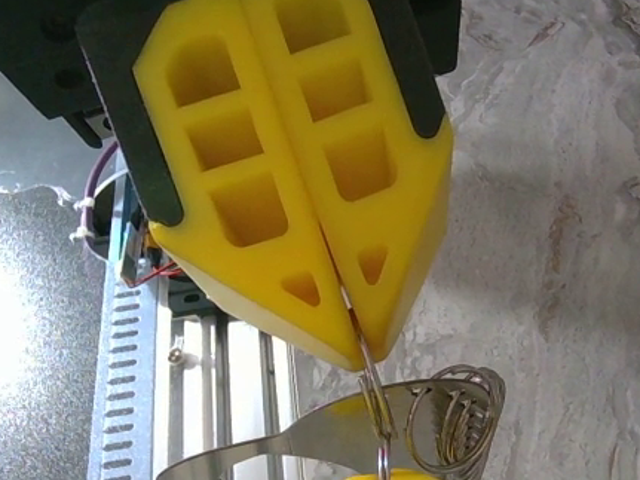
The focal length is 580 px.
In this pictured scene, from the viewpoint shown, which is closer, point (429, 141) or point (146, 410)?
point (429, 141)

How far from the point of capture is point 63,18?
0.382 ft

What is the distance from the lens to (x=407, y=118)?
0.096m

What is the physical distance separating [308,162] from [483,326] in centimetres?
31.0

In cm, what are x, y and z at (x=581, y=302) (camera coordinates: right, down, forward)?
(17.7, 4.2, 37.6)

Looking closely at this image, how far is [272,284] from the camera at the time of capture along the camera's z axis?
0.093m

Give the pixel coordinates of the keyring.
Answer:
[373,390]

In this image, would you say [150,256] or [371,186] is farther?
[150,256]

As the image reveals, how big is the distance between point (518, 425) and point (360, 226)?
0.290 meters

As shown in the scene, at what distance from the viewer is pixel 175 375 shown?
1.266 feet

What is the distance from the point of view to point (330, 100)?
0.101 meters

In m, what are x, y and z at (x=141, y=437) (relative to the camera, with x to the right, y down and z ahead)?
(-0.111, 0.123, 0.364)

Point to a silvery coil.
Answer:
[452, 410]

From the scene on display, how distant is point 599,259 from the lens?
1.289 ft

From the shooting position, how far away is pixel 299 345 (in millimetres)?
103

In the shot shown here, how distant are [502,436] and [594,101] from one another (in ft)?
0.996

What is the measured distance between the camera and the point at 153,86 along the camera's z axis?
0.323ft

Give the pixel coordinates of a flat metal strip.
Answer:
[198, 479]

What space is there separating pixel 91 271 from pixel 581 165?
1.252 ft

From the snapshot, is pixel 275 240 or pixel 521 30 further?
pixel 521 30
